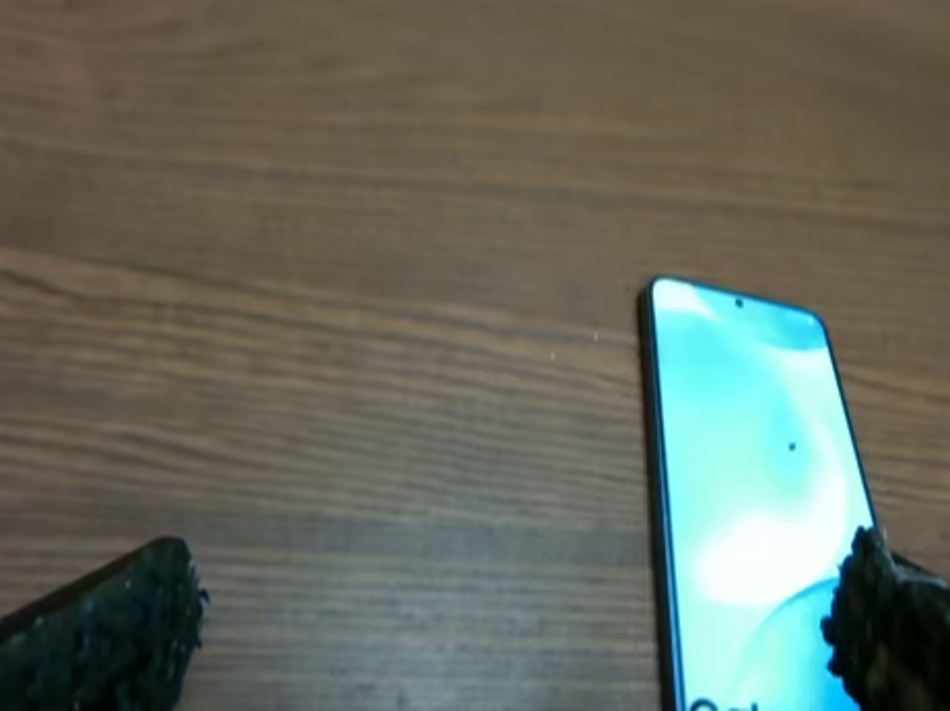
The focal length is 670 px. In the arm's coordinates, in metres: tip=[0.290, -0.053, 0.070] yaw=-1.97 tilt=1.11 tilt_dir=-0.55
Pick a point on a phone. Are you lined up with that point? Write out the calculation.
Phone: at (759, 483)
Spot straight below the gripper: (423, 676)
Error right in the picture: about 0.098 m
Error up in the picture: about 0.060 m
Picture right, in the arm's axes = (cos(yaw), sin(yaw)) = (cos(-1.97), sin(-1.97)) = (-0.389, -0.921)
Picture up, in the arm's axes = (-sin(yaw), cos(yaw)) = (0.921, -0.389)
Move = error right * picture right + error up * picture up = 0.098 * (-0.389, -0.921) + 0.060 * (0.921, -0.389) = (0.017, -0.114) m
Goal = tip + move = (0.290, -0.053) + (0.017, -0.114) = (0.307, -0.167) m
Length of the move = sqrt(0.017^2 + (-0.114)^2) = 0.115 m
Lined up (within 0.02 m)? 0.115 >= 0.02, so no
